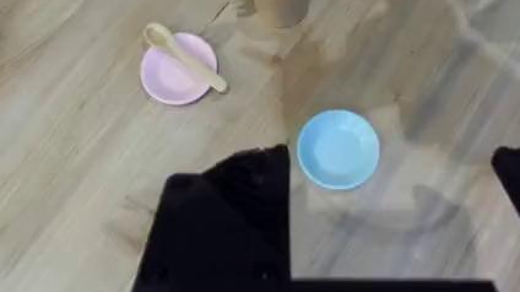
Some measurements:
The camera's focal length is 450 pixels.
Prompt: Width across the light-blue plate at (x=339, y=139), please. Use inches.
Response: 3.1 in

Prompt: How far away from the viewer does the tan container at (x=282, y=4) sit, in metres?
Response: 0.435 m

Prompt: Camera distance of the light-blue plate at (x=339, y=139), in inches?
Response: 17.3 in

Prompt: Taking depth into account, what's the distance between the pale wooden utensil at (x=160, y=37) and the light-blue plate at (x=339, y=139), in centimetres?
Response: 21.4 cm

